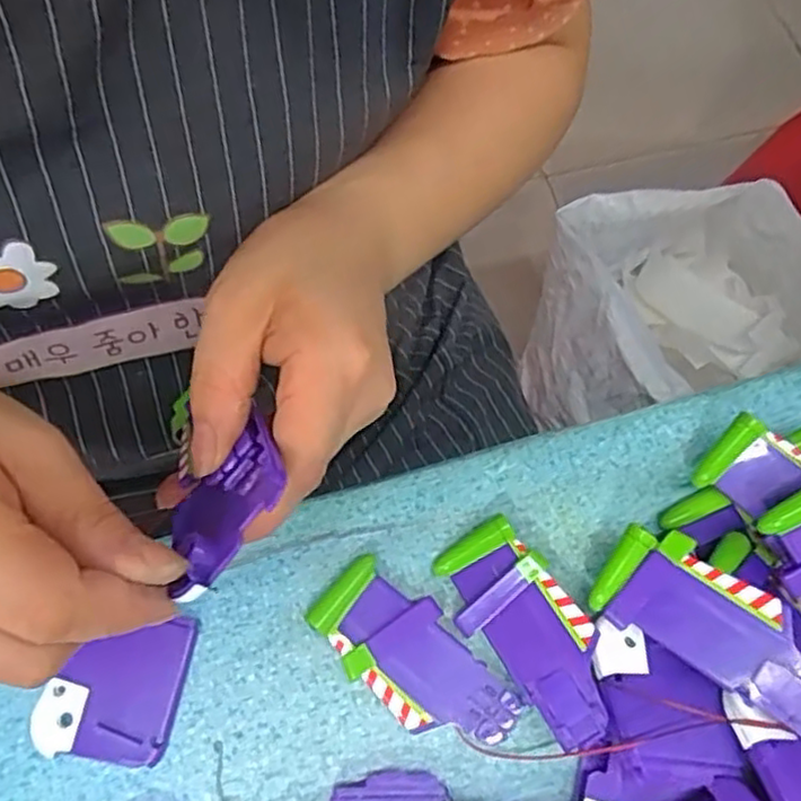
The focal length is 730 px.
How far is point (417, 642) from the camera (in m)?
0.29
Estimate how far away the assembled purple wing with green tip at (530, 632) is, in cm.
29.7
